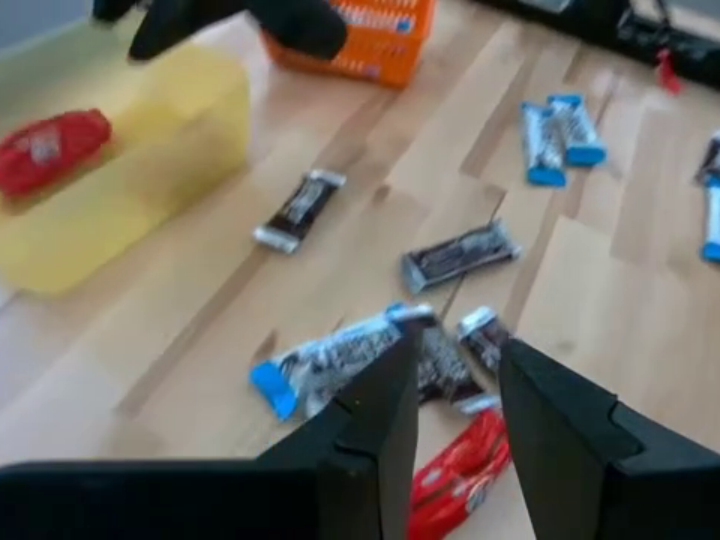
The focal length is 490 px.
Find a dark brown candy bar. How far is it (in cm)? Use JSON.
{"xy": [284, 233], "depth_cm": 31.7}
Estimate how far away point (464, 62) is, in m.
0.48
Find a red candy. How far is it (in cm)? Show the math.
Pixel: (44, 149)
Opposite edges: (28, 124), (56, 179)
Size in the image = sqrt((56 - 28)**2 + (179 - 124)**2) = 62 px
Real size ~ 4.1 cm
Distance from the camera = focal length * real size / size in the image = 490 * 4.1 / 62 = 32.4 cm
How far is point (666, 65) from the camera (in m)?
0.52
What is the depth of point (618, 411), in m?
0.07
